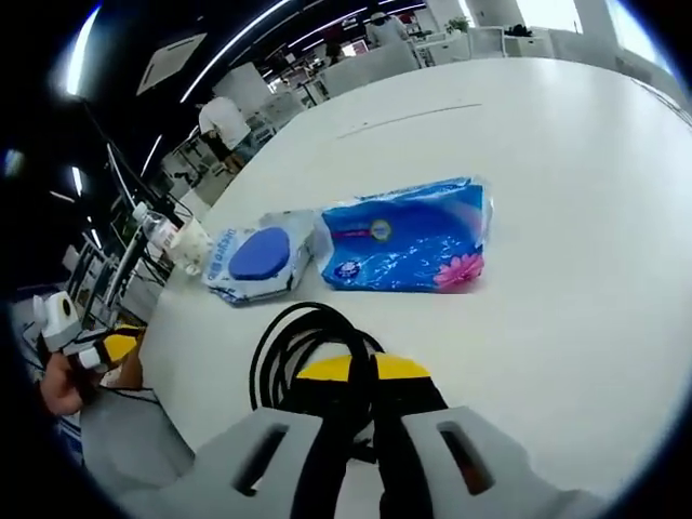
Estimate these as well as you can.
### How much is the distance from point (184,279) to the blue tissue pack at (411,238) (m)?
I'd say 0.463m.

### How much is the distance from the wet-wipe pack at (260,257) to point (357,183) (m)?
I'd say 0.151m.

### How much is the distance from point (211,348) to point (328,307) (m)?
I'd say 0.177m.

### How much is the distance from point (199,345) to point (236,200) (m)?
I'd say 0.379m.

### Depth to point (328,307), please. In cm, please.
Maybe 16.5cm.

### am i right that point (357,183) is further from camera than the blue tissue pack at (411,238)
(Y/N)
Y

